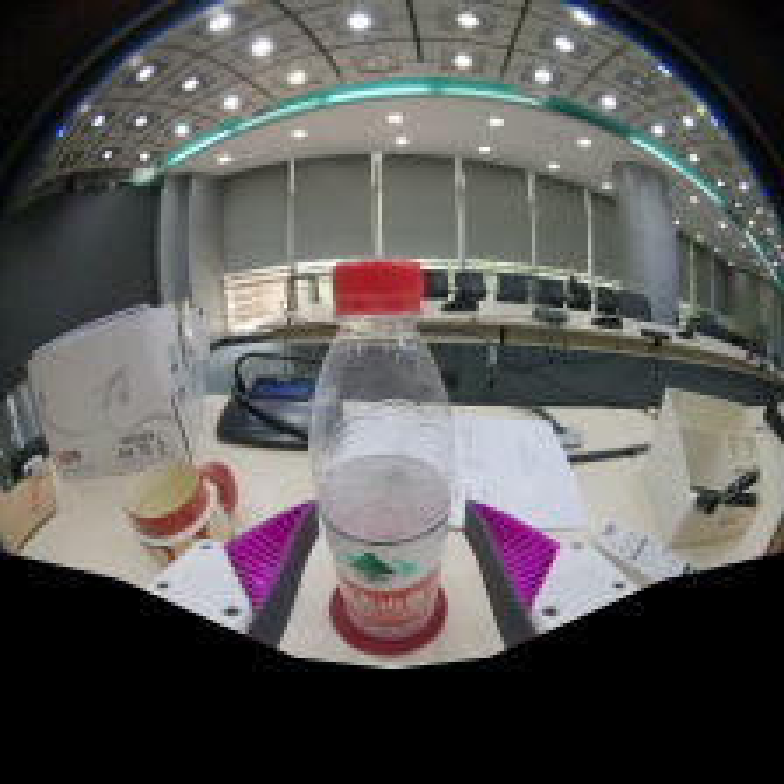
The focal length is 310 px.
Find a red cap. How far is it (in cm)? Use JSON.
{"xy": [365, 288], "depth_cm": 9.4}
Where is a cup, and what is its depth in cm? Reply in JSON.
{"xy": [169, 509], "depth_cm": 15.9}
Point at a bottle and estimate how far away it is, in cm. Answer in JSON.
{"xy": [383, 439], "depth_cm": 10.3}
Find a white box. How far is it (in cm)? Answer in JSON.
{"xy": [138, 393], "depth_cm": 28.8}
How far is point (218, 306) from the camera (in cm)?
435.2
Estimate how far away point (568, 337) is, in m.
1.367
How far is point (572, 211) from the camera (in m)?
4.229
